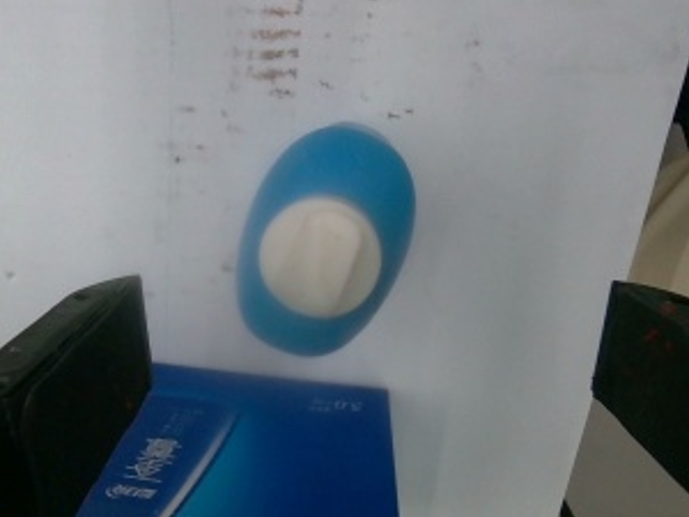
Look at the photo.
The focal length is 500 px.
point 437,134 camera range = 31.9 cm
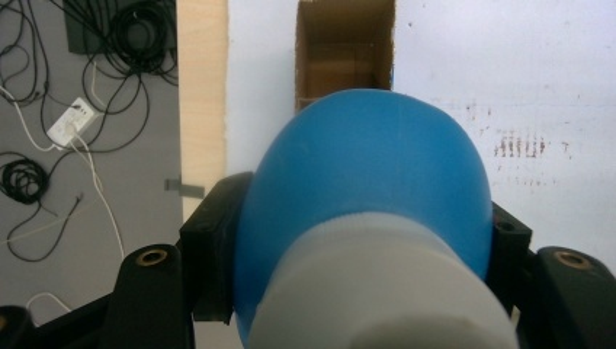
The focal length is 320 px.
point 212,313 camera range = 7.8 cm
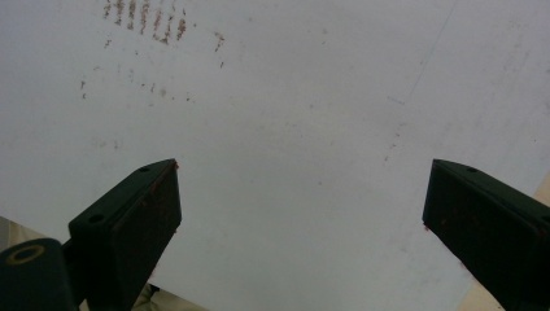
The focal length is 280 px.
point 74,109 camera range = 26.9 cm
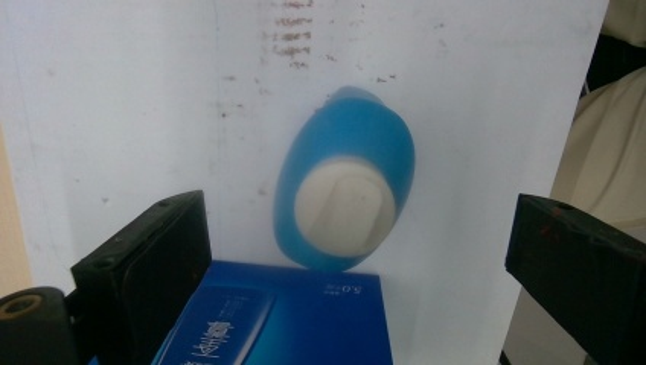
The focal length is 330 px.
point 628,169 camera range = 40.7 cm
